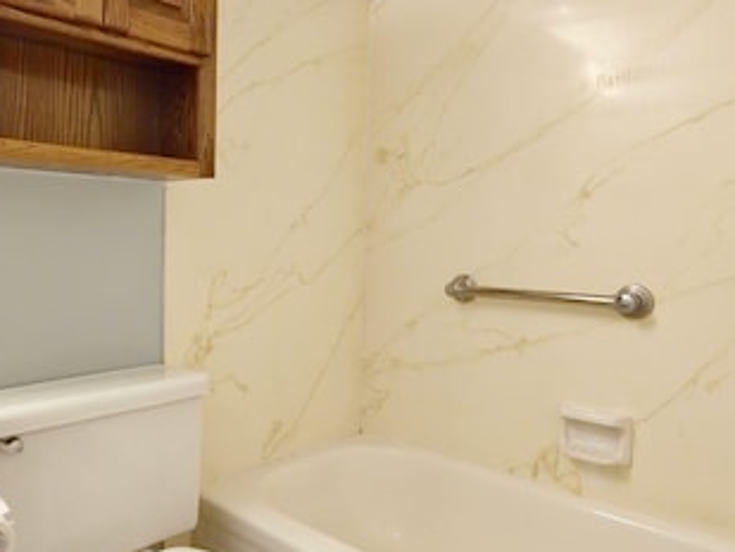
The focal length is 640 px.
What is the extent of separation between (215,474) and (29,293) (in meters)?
0.74

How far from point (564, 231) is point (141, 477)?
126 centimetres

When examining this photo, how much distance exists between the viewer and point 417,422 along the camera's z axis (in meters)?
2.11

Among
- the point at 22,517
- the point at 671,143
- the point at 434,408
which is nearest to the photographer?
the point at 22,517

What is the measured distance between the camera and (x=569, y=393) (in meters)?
1.85

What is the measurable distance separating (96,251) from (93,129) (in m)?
0.28

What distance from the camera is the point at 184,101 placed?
4.58 feet

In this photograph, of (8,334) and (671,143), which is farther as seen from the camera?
(671,143)

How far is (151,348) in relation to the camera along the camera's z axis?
1.53m

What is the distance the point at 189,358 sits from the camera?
163 centimetres

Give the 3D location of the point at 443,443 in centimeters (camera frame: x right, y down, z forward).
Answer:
(21, 52, 207)

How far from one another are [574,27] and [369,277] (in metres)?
0.93

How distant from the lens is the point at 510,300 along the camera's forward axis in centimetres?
194

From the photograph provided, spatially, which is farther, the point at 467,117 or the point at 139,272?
the point at 467,117

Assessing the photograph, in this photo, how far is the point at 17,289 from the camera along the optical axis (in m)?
1.25

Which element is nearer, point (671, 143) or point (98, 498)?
point (98, 498)

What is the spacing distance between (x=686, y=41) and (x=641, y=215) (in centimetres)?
41

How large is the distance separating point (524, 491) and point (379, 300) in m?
0.71

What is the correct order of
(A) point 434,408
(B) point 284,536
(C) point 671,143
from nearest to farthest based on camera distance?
(B) point 284,536 → (C) point 671,143 → (A) point 434,408

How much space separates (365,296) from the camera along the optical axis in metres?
2.21

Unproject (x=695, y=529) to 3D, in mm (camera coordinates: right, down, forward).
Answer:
(740, 592, 1676)

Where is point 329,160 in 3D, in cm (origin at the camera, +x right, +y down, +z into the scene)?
(-14, -36, 203)

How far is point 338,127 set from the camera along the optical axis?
2.06 m
